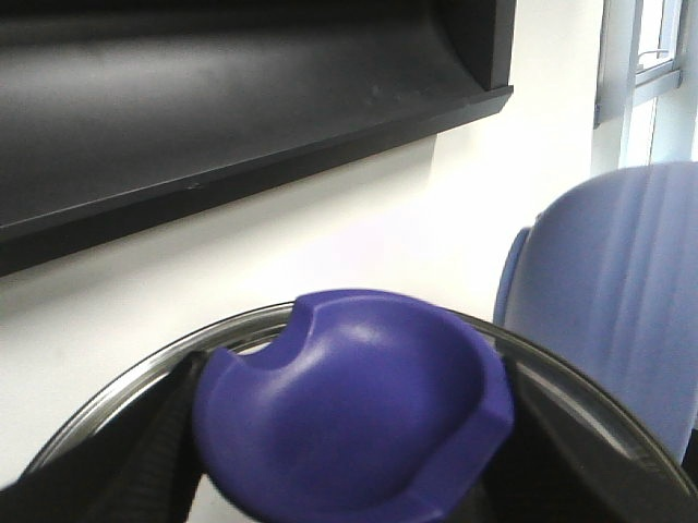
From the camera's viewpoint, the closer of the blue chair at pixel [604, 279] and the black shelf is the blue chair.
